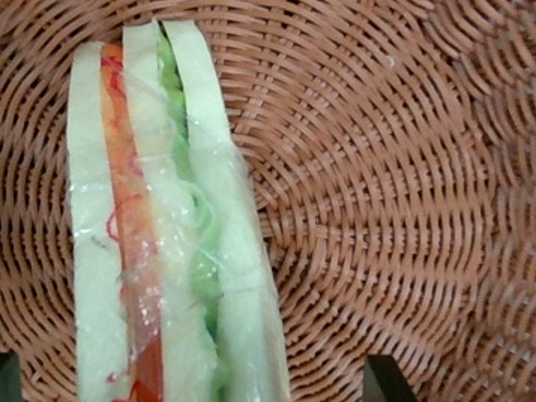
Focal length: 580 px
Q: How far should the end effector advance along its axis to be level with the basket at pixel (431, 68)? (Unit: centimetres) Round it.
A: Around 7 cm.
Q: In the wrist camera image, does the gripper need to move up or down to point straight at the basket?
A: Up.
